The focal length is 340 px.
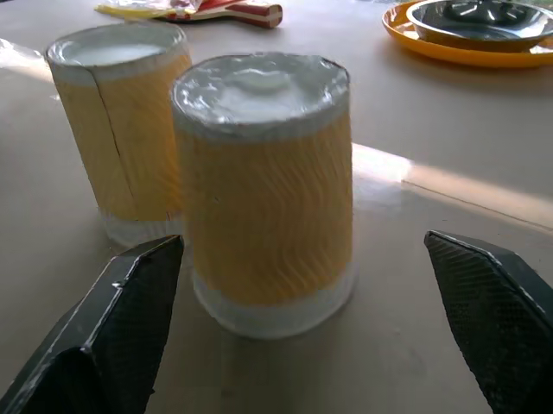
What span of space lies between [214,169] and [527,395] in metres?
0.086

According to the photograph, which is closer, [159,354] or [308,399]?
[159,354]

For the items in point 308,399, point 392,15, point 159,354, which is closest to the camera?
point 159,354

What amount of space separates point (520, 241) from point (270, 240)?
126 mm

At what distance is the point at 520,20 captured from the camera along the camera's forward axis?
12.87 inches

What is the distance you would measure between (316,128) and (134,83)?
74mm

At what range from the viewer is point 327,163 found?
10.4 cm

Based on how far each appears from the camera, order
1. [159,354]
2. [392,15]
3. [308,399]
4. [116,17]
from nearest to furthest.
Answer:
1. [159,354]
2. [308,399]
3. [392,15]
4. [116,17]

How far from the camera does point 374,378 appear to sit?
0.382ft

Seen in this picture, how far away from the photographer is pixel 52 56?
12.4 cm

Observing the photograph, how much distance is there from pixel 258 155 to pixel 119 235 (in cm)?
10.5

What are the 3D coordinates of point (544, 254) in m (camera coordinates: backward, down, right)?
(-0.150, 0.021, 0.122)

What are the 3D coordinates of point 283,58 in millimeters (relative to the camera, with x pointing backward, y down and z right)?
(-120, -54, 4)

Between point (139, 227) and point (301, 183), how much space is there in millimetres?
94

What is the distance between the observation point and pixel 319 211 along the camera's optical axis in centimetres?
11.0

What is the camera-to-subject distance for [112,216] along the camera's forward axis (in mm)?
159

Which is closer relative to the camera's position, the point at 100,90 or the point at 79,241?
the point at 100,90

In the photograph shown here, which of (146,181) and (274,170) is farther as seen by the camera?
(146,181)

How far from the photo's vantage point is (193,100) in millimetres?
102

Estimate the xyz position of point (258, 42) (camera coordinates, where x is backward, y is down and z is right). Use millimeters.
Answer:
(-369, -182, -16)

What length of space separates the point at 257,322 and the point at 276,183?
0.192 ft

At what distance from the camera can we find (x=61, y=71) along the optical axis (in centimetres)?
12.1

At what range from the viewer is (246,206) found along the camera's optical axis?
0.333ft
